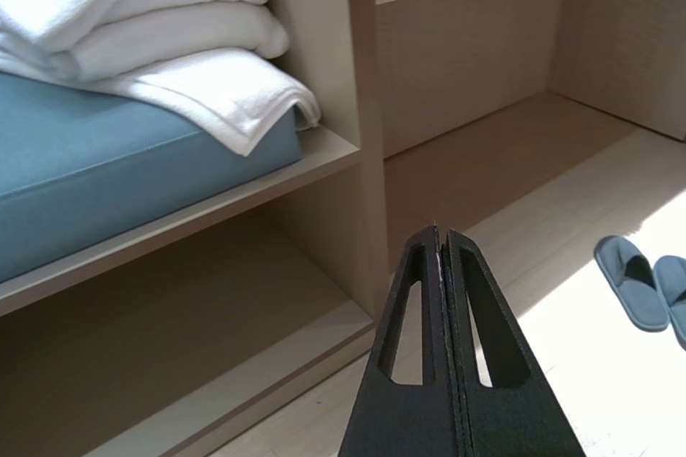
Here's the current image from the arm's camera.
**Question:** right or left: where does the slipper have to go to get to the blue cushion at pixel 68,164?
**Answer:** Left.

**Question:** Is the slipper a place that the blue cushion at pixel 68,164 reaches by moving closer to the camera or farther from the camera?
**Answer:** Farther.

**Question:** To get to the blue cushion at pixel 68,164, what vertical direction in the photo does the slipper need to move in?
**Answer:** Up.

